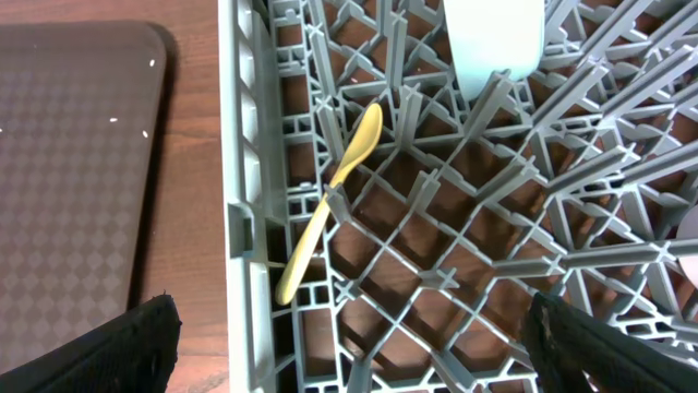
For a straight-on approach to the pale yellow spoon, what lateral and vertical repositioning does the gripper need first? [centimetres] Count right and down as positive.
(+1.4, -0.3)

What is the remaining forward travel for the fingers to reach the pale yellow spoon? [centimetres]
18.0

